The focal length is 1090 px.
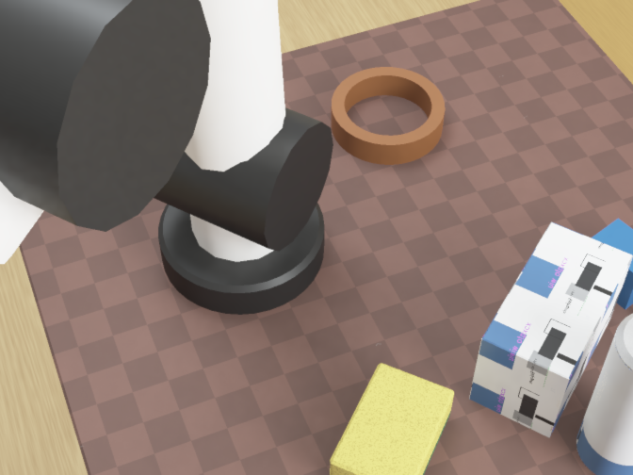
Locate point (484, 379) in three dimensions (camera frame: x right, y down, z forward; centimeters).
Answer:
(11.6, 9.8, 75.6)

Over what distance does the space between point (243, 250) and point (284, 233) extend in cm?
4.4

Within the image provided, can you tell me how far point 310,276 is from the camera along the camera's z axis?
2.749ft

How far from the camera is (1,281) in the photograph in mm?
1763

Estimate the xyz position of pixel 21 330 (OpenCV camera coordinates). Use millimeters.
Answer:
(-464, 146, 1701)

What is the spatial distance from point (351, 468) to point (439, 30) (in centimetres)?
49.3

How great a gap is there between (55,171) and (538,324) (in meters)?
0.44

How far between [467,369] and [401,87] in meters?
0.29

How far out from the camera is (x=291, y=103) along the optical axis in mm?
982

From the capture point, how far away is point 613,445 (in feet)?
2.32

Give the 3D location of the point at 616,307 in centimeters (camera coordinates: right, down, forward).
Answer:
(23.0, 5.4, 83.7)

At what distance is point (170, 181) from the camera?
764 millimetres

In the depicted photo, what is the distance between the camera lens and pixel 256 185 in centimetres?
73.4

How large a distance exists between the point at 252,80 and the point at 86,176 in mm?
301

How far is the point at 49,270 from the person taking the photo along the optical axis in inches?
33.78

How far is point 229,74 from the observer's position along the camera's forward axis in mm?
670

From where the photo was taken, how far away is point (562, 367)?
2.332 ft

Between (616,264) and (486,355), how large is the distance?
0.385 ft
